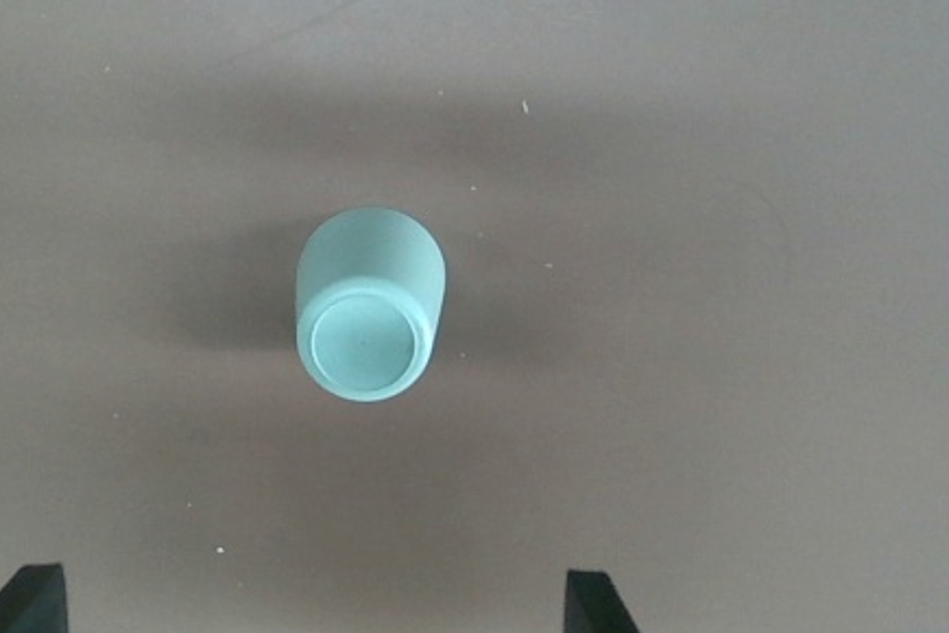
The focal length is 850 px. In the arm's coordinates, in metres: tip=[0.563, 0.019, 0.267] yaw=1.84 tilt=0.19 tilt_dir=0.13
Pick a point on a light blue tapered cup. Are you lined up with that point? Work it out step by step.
Light blue tapered cup: at (371, 273)
Spot straight below the gripper: (361, 292)
Error right in the picture ≈ 0.004 m
Error up in the picture ≈ 0.004 m
Picture right, in the arm's axes = (cos(yaw), sin(yaw)) = (cos(1.84), sin(1.84)) = (-0.266, 0.964)
Picture up, in the arm's axes = (-sin(yaw), cos(yaw)) = (-0.964, -0.266)
Move = error right × picture right + error up × picture up = 0.004 × (-0.266, 0.964) + 0.004 × (-0.964, -0.266) = (-0.005, 0.003) m
Goal = tip + move = (0.563, 0.019) + (-0.005, 0.003) = (0.558, 0.022) m
Length of the move = √((-0.005)² + 0.003²) = 0.006 m
Lined up (within 0.02 m)? 0.006 < 0.02, so yes
